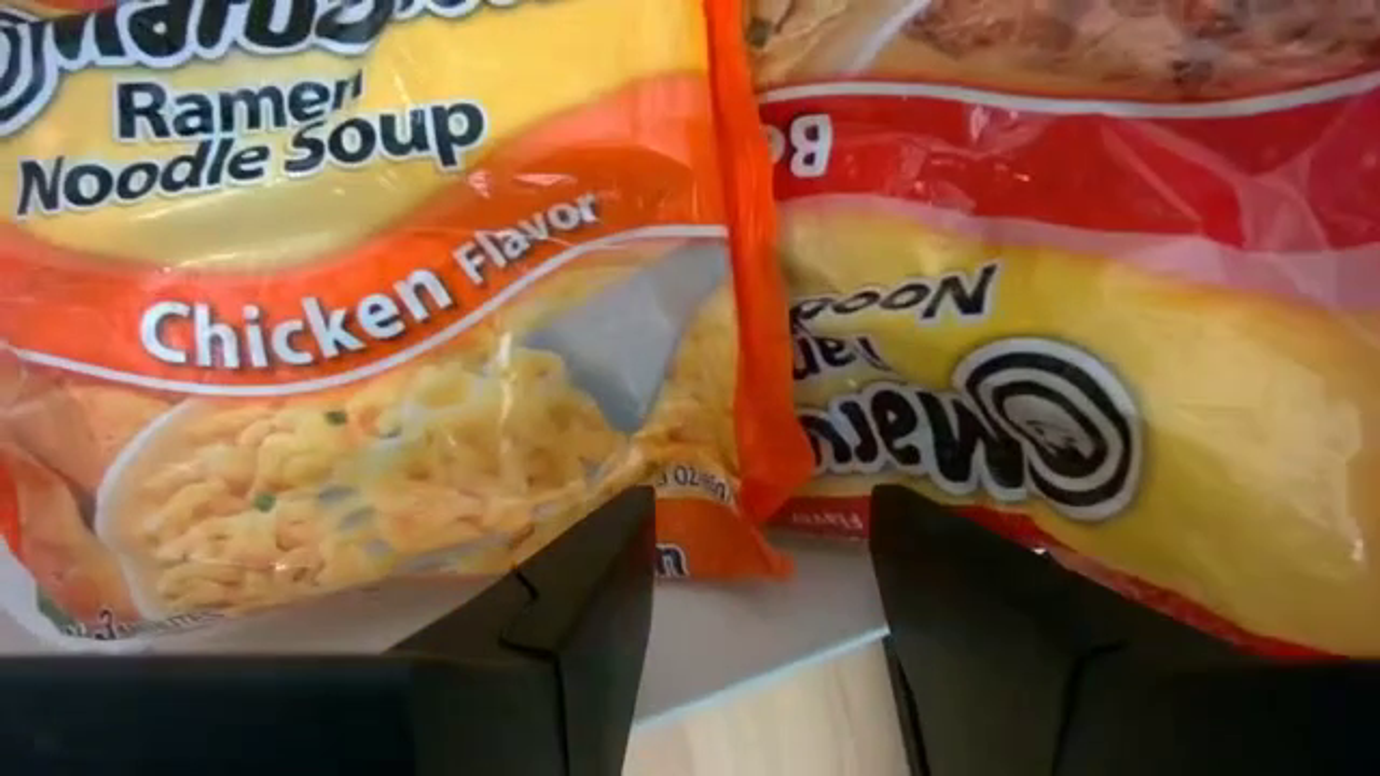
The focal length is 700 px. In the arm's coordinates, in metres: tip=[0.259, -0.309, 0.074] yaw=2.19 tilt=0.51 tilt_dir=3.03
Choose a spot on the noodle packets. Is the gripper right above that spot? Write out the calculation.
Noodle packets: at (389, 324)
Where the gripper would land: (761, 509)
Offset right in the picture ≈ -0.055 m
Offset up in the picture ≈ 0.028 m
Picture right, in the arm's axes = (cos(yaw), sin(yaw)) = (cos(2.19), sin(2.19)) = (-0.580, 0.814)
Picture up, in the arm's axes = (-sin(yaw), cos(yaw)) = (-0.814, -0.580)
Move = offset right × picture right + offset up × picture up = -0.055 × (-0.580, 0.814) + 0.028 × (-0.814, -0.580) = (0.009, -0.061) m
New position = tip + move = (0.259, -0.309) + (0.009, -0.061) = (0.268, -0.370) m
Distance to move = √(0.009² + (-0.061)²) = 0.062 m
Lined up (within 0.02 m)? 0.062 ≥ 0.02, so no
